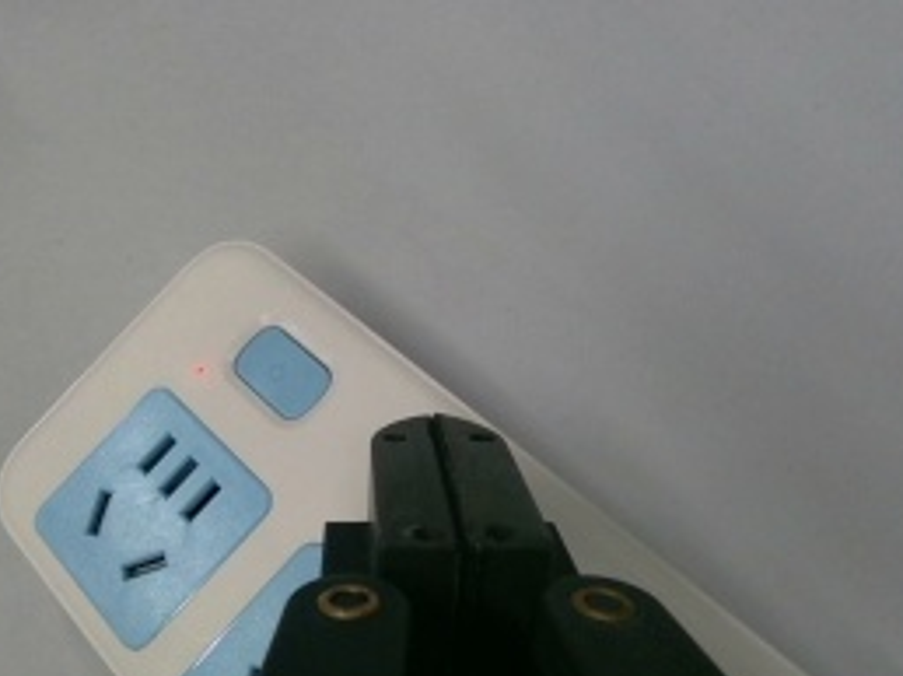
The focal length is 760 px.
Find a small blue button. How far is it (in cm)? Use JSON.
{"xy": [285, 373], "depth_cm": 13.1}
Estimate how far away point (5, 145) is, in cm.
21.5
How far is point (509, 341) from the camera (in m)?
0.15
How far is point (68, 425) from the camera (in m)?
0.14
